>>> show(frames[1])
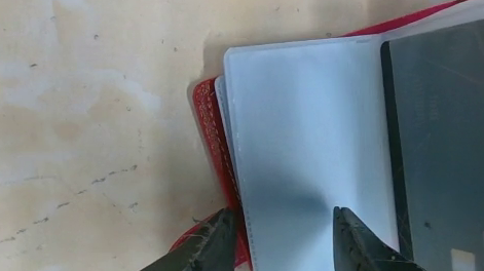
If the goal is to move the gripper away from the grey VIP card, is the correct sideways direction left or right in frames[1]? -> left
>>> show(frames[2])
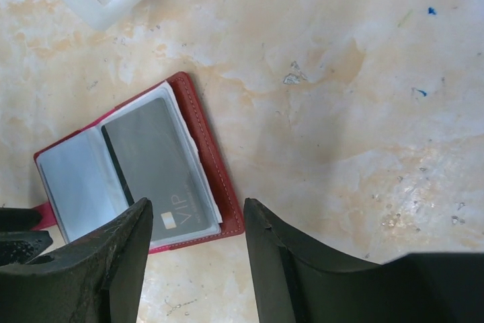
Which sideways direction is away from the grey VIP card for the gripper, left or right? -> right
